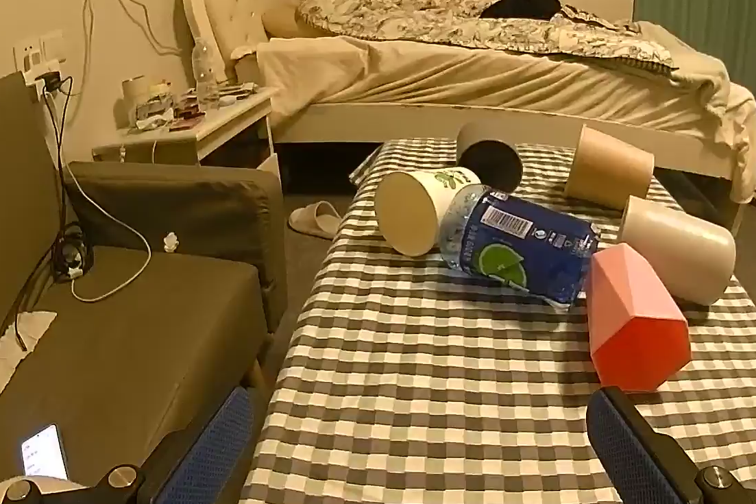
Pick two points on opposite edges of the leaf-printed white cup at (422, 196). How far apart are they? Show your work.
True size ≈ 8.0 cm
Endpoints: (387, 242), (444, 168)
Size in the image = √((444 - 387)² + (242 - 168)²) = 93 px
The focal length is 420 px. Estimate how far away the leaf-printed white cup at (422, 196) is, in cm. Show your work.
Depth = focal length × true size / size in the image = 420 × 8.0 / 93 = 36.1 cm
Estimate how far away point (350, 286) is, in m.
0.324
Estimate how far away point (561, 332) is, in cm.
28.6
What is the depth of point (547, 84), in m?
1.210
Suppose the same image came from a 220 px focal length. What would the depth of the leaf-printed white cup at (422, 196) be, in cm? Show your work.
Depth = focal length × true size / size in the image = 220 × 8.0 / 93 = 18.9 cm
